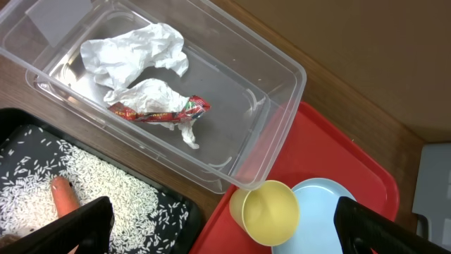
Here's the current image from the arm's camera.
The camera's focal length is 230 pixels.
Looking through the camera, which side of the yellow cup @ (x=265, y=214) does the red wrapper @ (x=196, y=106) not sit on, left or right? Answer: right
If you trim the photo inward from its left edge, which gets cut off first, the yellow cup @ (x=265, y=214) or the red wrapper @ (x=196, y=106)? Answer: the red wrapper
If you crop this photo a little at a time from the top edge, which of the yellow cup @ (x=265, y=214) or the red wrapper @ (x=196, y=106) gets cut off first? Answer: the red wrapper
